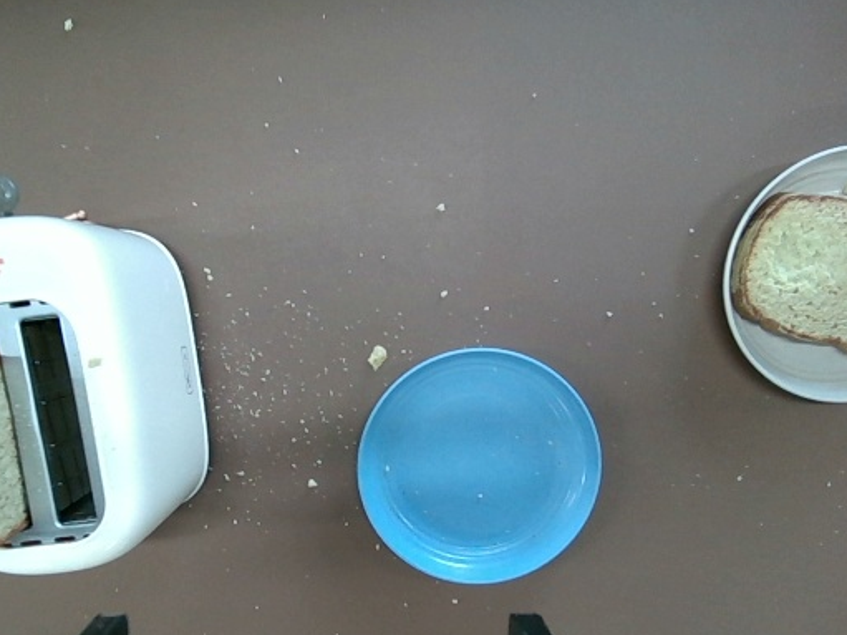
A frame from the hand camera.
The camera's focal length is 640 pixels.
Operator: Which object lies further away from the lens, the blue plate at x=479, y=461 or the toaster at x=82, y=310?
Robot: The blue plate
Operator: What's the minimum gripper opening that fits around the blue plate at x=479, y=461?
Robot: About 0.198 metres
Operator: How far does the toaster at x=82, y=310 sit from the blue plate at x=479, y=461?
Robot: About 0.331 metres
